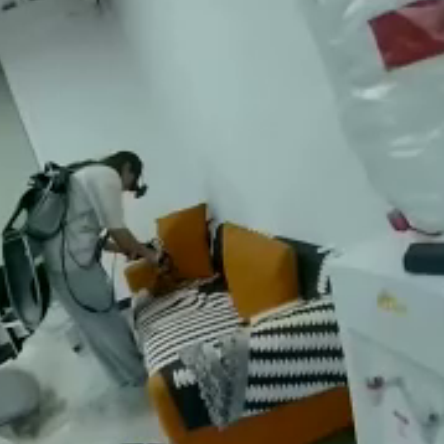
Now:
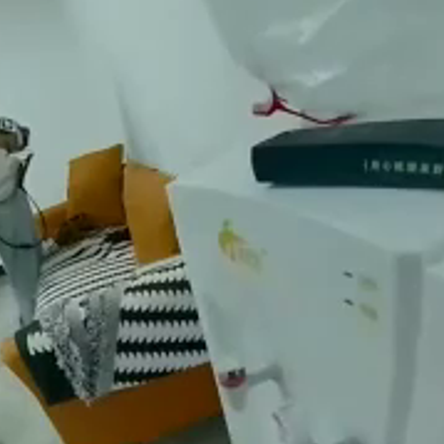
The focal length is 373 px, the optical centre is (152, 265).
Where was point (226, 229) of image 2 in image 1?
[383, 293]
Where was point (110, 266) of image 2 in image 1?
[210, 315]
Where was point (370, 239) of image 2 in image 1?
out of view
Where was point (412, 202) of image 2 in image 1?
out of view
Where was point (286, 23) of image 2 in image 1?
[417, 190]
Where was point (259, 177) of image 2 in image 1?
[406, 269]
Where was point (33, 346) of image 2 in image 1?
[178, 380]
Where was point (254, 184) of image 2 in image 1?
[402, 272]
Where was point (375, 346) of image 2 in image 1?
out of view
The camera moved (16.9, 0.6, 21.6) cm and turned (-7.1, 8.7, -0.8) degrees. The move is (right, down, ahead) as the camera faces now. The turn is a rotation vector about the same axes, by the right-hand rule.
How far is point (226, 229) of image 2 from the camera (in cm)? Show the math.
Same point in image 1: (383, 293)
Lens distortion: too large to triangulate
Depth ≈ 23.8 cm
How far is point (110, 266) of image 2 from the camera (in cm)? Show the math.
Same point in image 1: (210, 315)
Lens distortion: small
Without the rotation = (210, 315) rotated by (7.1, -8.7, 0.8) degrees = (152, 268)
Shift in x = 152 - 110 = 42 px
Pixels from centre = 152 - 152 = 0 px
Depth = (focal length · move right - pixels from centre · move ahead) / shift = (373 · 16.9 - 0 · 21.6) / 42 = (6303.7 - 0) / 42 = 6303.7 / 42 = 150.1 cm
